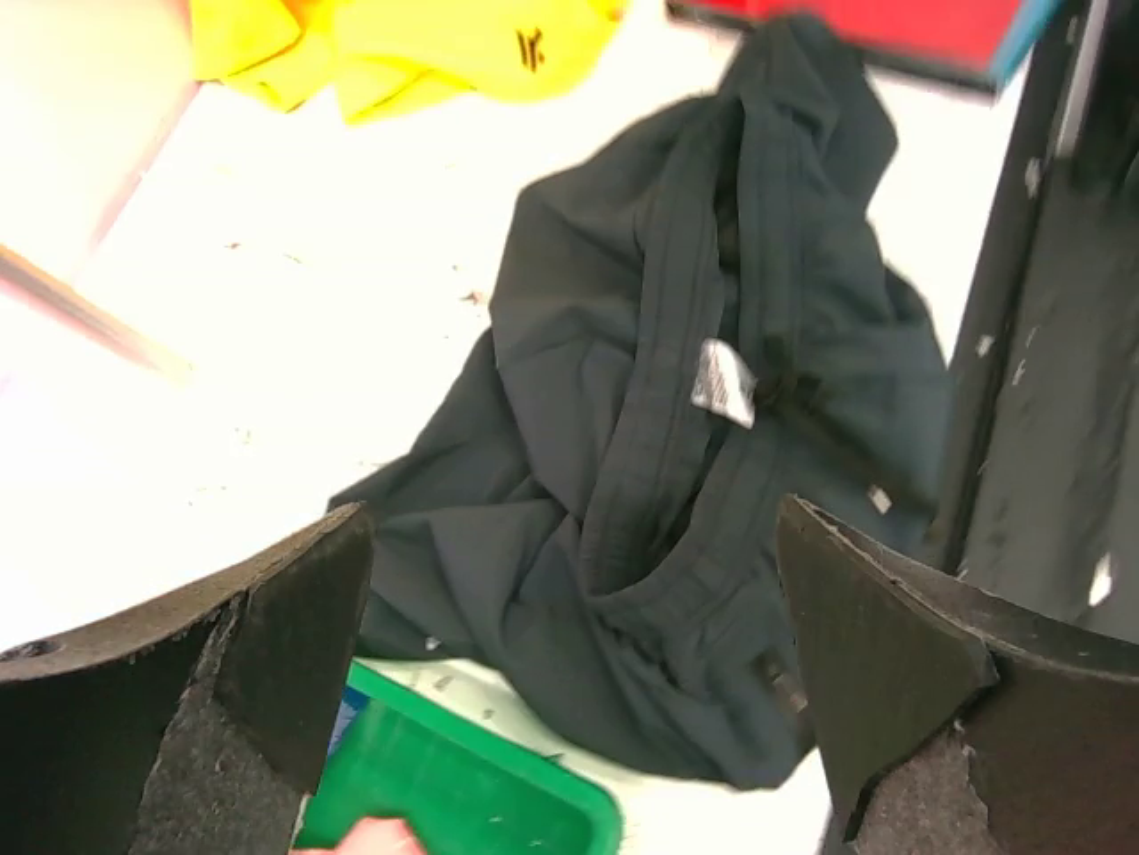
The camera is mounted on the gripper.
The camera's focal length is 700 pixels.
Input: How far from the small white label near <725, 382> is the green plastic tray near <476, 793>, in inches?
Output: 10 in
Input: For the small white label near <725, 382>, is its width over 0.7 in? (yes/no)
Output: yes
Input: Guess how far the small white label near <725, 382> is from the lens. Give it in inches.
Output: 15 in
